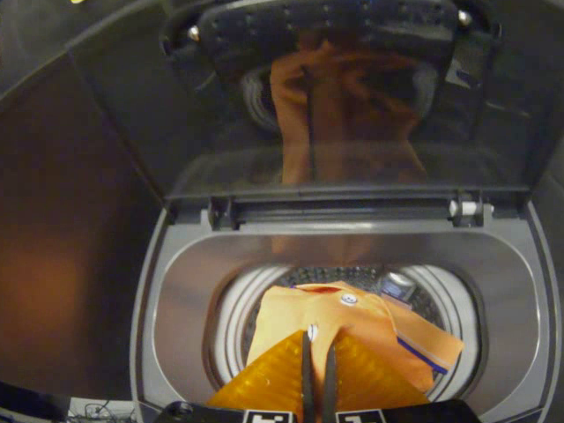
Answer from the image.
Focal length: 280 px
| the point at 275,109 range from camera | 18.0 cm |
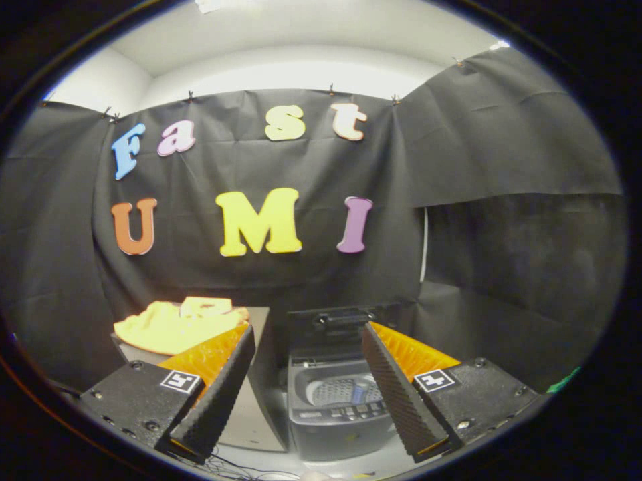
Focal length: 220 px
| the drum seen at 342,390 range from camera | 51.8 cm |
